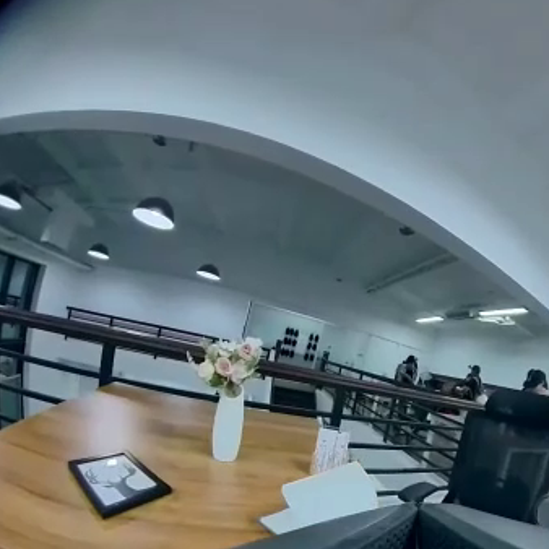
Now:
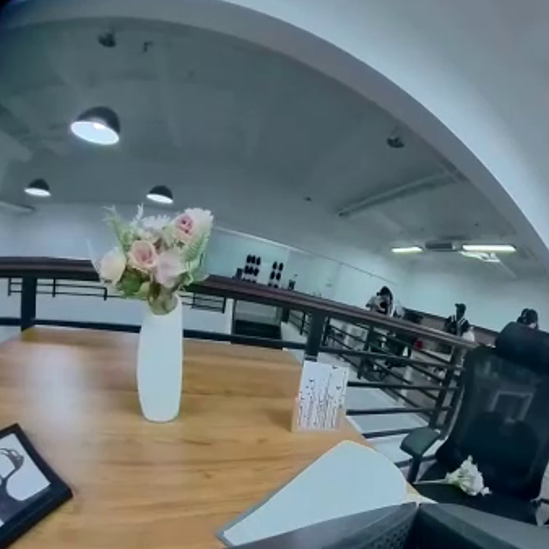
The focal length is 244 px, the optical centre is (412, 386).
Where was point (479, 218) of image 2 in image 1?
[491, 285]
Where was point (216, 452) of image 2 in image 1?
[259, 481]
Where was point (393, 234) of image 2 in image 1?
[416, 306]
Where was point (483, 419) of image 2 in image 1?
[476, 475]
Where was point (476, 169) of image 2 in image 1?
[470, 253]
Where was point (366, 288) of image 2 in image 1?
[394, 356]
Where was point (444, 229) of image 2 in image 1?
[460, 299]
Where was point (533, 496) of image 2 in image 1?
hidden
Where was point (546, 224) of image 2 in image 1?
[544, 288]
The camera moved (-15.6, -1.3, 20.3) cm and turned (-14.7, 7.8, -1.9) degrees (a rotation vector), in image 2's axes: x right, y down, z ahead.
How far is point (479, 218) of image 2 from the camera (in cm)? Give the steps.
In image 1: (491, 285)
Lens distortion: too large to triangulate
Estimated depth ~ 390.9 cm
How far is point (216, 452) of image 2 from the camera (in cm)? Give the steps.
In image 1: (259, 481)
Lens distortion: too large to triangulate
Estimated depth ~ 30.4 cm
